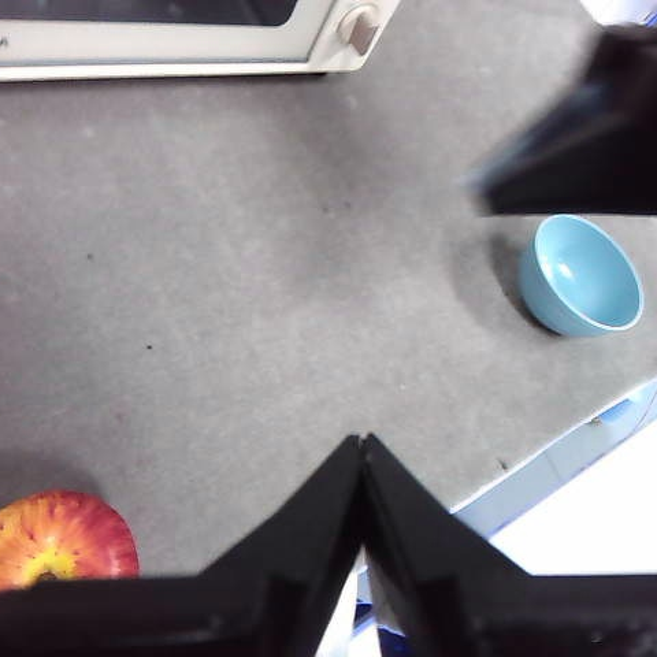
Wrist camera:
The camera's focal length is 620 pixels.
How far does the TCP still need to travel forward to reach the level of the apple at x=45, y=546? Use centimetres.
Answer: 10.7
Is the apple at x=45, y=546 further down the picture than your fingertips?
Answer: yes
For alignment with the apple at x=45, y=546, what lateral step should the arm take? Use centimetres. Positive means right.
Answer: -13.2
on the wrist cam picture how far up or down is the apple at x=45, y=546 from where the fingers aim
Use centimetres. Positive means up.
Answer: -10.5
